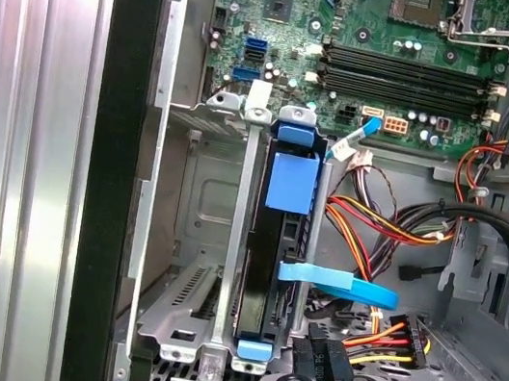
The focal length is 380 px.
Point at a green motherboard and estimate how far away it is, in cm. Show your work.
Position in the image: (298, 12)
Edge pixels: (212, 26), (505, 77)
Size in pixels = √((505 − 212)² + (77 − 26)²) = 297 px
True size ≈ 24.2 cm
Depth = focal length × true size ÷ size in pixels = 380 × 24.2 ÷ 297 = 31.0 cm
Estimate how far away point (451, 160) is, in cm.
33.1
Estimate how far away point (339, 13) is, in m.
0.304
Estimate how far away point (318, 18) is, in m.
0.305
